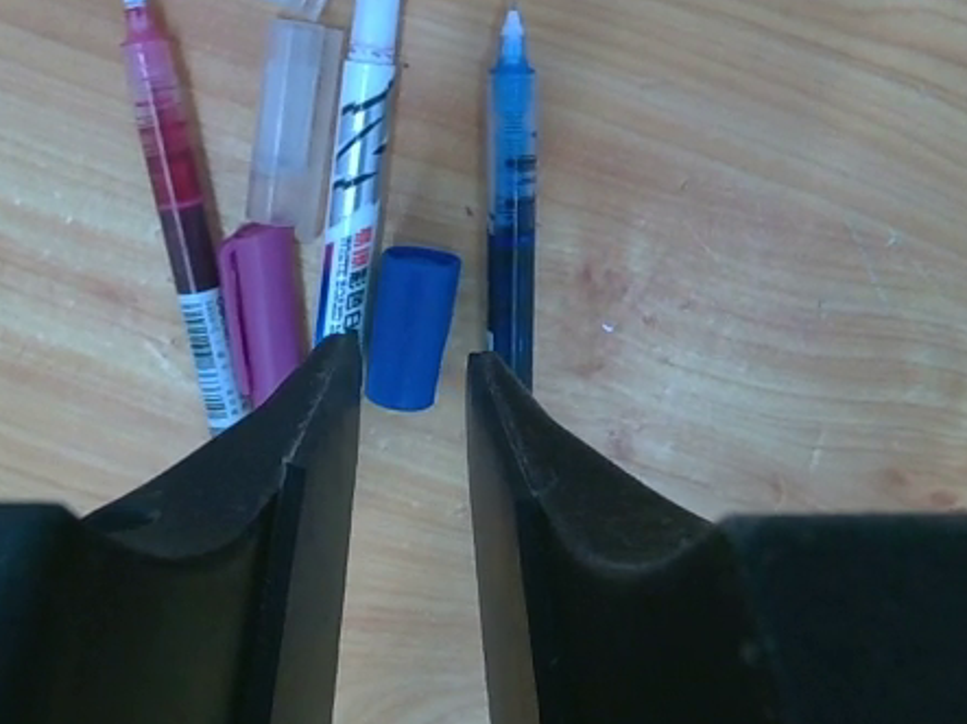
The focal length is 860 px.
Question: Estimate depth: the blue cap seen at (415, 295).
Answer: approximately 16.8 cm

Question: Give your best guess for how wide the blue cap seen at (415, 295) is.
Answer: approximately 1.5 cm

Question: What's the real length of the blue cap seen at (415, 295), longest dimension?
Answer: approximately 3.3 cm

